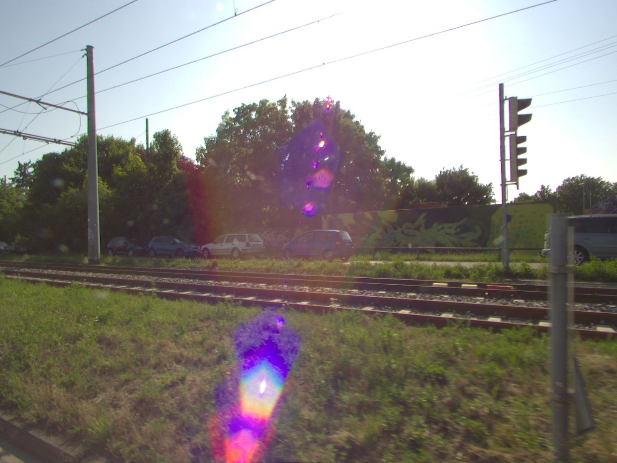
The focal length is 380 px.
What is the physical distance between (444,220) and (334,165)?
13.0 m

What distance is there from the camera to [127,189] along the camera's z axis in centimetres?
2846

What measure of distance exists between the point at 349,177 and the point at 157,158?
59.4 ft

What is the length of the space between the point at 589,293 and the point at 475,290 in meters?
2.45

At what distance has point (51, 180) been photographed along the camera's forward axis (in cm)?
3808

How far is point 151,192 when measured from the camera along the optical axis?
1170 inches

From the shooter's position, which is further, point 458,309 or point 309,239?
point 309,239

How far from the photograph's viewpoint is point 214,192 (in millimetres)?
29259

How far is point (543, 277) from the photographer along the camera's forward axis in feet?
30.6

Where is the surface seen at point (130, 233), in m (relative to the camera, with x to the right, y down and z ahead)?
(-15.84, 0.14, 33.01)

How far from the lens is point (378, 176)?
137 feet

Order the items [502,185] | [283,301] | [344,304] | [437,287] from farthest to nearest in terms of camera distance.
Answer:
[502,185], [437,287], [283,301], [344,304]

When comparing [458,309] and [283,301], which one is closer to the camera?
[458,309]

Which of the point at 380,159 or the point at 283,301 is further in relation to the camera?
the point at 380,159

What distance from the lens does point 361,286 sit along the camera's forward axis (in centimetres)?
876

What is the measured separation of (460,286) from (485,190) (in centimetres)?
6423

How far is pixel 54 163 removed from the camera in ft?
128

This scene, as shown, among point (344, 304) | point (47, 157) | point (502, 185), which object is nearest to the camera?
point (344, 304)

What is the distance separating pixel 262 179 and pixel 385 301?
3176 cm

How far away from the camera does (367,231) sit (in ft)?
91.0

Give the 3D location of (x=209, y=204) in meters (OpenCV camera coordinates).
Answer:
(-7.44, -1.96, 28.18)

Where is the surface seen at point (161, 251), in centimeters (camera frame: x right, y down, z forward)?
(-968, 125, 2452)

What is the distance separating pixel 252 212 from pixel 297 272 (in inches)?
756
